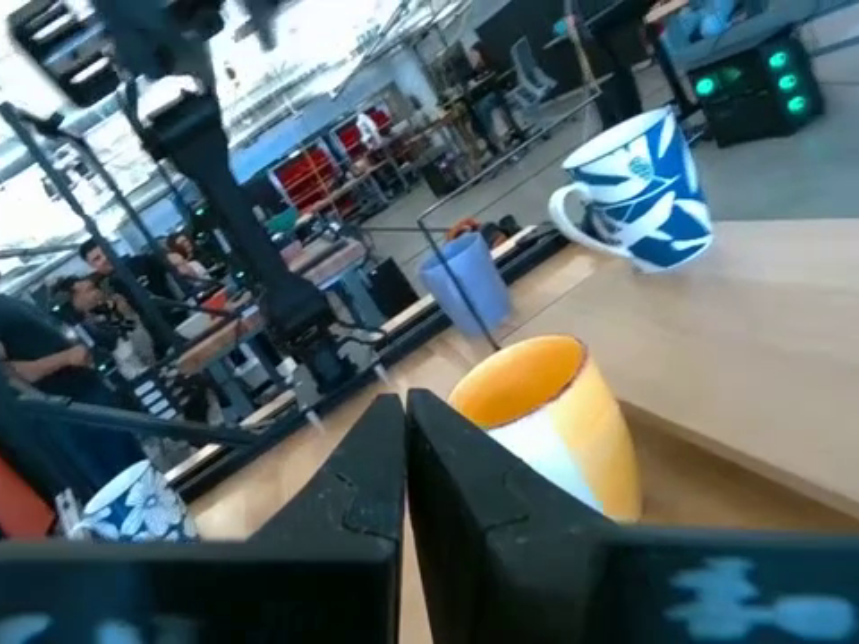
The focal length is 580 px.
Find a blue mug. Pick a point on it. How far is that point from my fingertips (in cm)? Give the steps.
Where the fingertips would meet: pixel (403, 421), depth ≈ 10.9 cm
Blue mug: pixel (629, 169), depth ≈ 43.5 cm
Forward = object depth - fingertip depth = 43.5 - 10.9 = 32.6 cm
Right of the fingertips ≈ 20.1 cm
Down from the fingertips ≈ -13.3 cm
Straight-line distance = √(forward² + right² + down²) = √(32.6² + 20.1² + (-13.3)²) = 40.5 cm
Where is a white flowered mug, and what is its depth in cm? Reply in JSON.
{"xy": [136, 510], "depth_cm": 58.7}
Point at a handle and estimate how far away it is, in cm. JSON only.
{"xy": [578, 233], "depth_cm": 46.5}
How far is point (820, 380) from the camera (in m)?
0.28
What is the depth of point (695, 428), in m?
0.30
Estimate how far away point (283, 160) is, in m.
5.10
